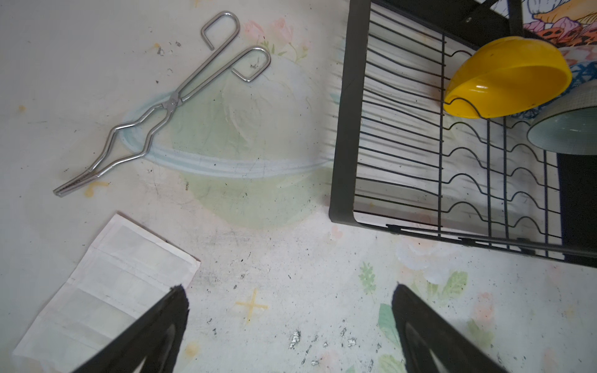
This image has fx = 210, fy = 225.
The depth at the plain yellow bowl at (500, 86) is 28.5 cm.
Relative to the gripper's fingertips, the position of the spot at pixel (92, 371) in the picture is lower.
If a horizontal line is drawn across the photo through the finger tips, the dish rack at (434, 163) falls above it.
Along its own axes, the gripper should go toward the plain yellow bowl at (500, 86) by 28.9 cm right and 6.6 cm up.
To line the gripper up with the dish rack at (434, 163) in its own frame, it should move 20.9 cm right and 2.8 cm down.
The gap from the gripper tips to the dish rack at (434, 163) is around 30.1 cm.
